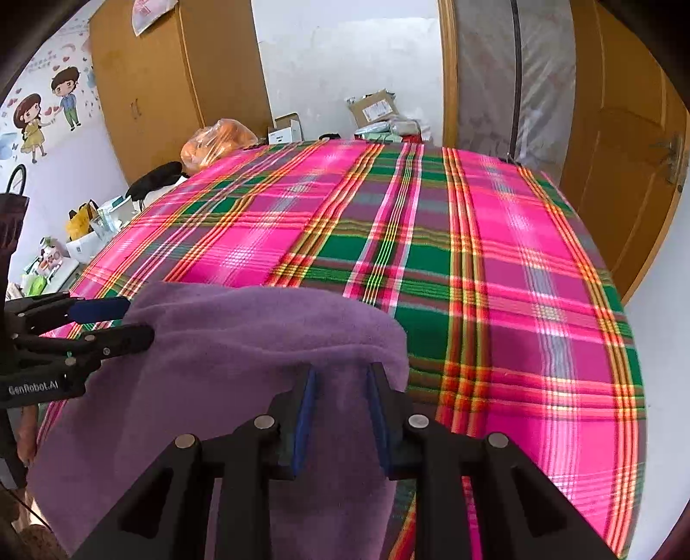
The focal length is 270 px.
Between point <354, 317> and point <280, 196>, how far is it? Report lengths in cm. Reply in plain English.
They're about 24.9 cm apart.
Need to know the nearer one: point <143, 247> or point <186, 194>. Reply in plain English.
Point <143, 247> is closer to the camera.
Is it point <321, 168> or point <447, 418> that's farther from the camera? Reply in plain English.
Point <321, 168> is further.
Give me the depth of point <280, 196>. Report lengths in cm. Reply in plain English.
Looks like 32.2 cm.
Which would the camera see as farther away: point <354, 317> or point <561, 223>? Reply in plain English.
point <561, 223>
